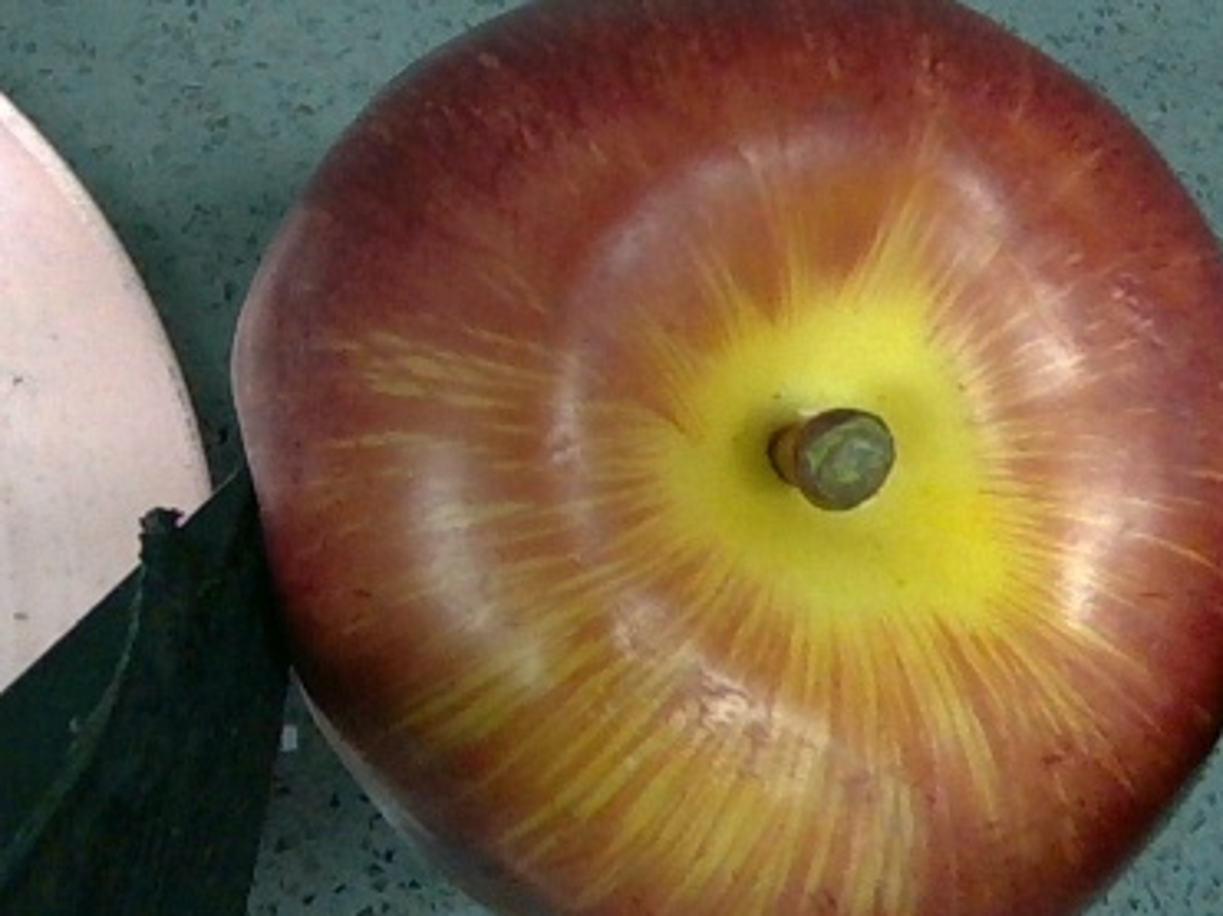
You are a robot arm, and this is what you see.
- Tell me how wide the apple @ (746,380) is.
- 71 mm
